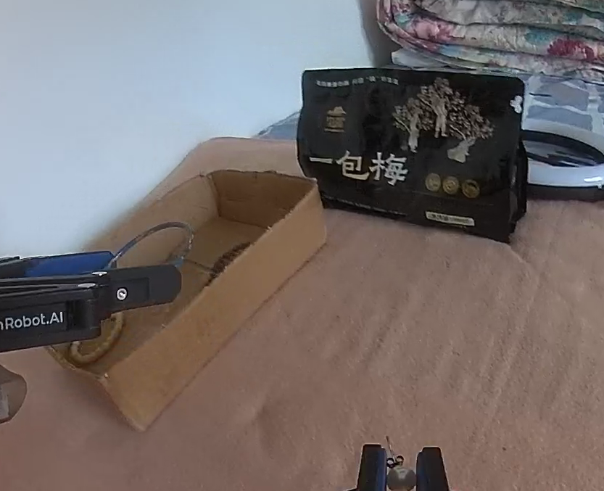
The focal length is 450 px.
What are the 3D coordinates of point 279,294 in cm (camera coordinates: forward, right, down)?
(38.6, -2.0, 4.2)

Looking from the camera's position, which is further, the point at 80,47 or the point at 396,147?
the point at 80,47

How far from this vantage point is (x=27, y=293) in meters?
0.135

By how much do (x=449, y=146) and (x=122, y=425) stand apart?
0.361 m

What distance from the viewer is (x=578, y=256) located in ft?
1.125

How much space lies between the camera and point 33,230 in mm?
519

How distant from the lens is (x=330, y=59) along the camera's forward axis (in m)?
1.019

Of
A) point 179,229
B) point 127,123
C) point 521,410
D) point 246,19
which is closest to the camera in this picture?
point 521,410

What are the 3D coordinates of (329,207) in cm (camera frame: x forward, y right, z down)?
(49.7, 3.0, -4.3)

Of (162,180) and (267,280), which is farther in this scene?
(162,180)

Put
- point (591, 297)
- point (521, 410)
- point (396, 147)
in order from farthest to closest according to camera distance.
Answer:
1. point (396, 147)
2. point (591, 297)
3. point (521, 410)

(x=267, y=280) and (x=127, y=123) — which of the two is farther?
(x=127, y=123)

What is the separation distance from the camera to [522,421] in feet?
0.745

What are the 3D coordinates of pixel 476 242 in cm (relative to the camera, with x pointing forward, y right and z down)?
(38.9, 15.9, -0.6)

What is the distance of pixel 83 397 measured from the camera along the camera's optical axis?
1.120ft

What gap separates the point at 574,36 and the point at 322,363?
3.390ft

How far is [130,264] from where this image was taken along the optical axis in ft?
1.460

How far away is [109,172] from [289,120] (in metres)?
0.394

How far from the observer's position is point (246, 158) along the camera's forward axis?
663 millimetres

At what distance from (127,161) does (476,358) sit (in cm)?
56.4

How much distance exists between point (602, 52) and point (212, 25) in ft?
2.825

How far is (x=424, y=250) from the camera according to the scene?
0.394 metres

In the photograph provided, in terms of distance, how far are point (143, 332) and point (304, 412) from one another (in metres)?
0.180
